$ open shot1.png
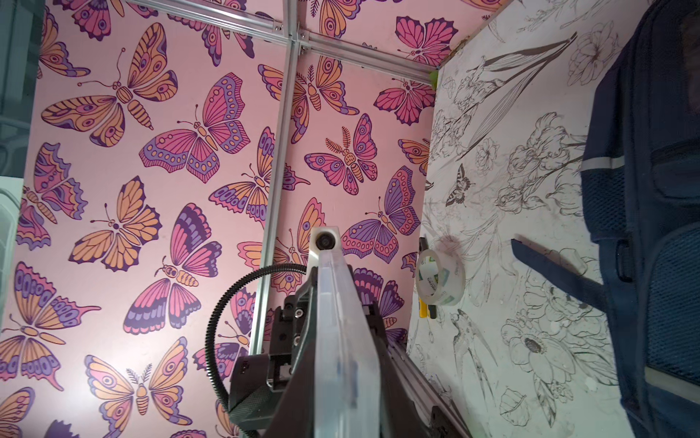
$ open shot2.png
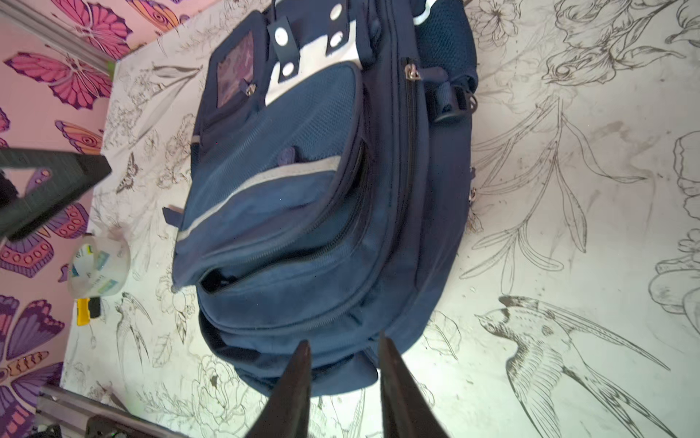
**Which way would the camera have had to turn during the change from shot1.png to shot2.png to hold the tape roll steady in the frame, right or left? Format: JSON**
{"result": "left"}

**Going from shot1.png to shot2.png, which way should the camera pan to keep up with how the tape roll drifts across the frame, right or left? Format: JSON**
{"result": "left"}

